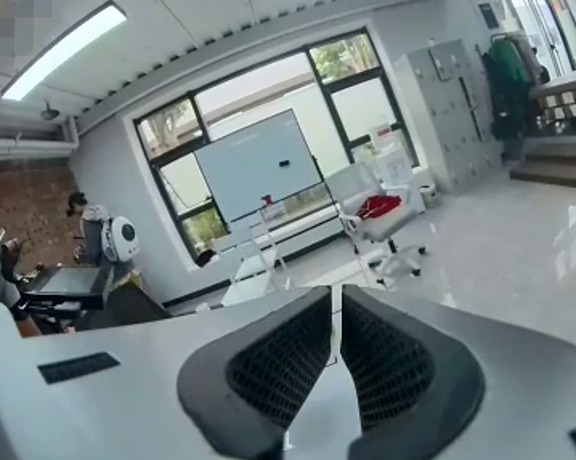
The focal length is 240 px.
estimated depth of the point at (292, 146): 2.48 meters
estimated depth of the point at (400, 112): 2.81 meters
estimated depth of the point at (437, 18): 2.12 meters
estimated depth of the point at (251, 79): 2.82 meters
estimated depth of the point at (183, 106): 2.92 meters
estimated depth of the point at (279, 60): 2.71 meters
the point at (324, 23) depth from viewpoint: 2.27 meters
